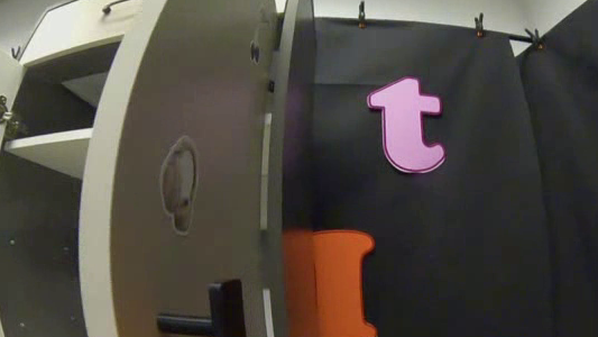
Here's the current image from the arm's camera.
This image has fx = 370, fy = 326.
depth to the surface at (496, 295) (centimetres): 65.2
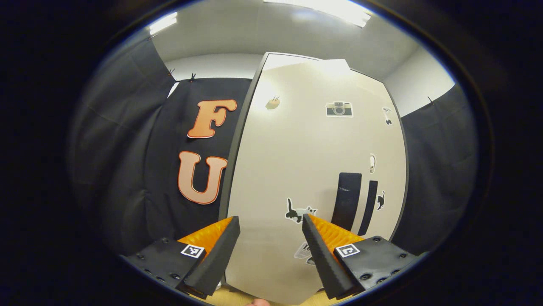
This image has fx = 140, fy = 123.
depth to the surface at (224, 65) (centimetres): 92.0
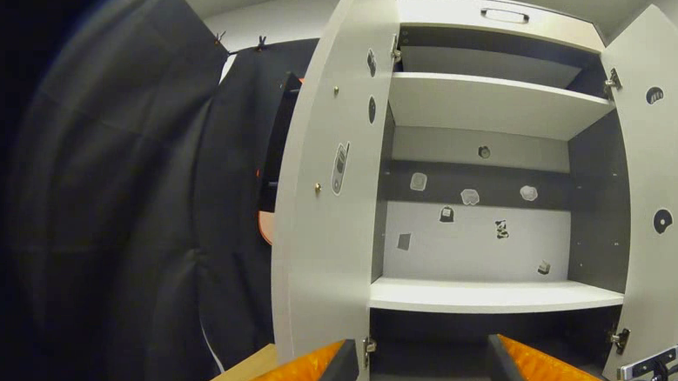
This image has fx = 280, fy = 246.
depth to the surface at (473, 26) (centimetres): 45.9
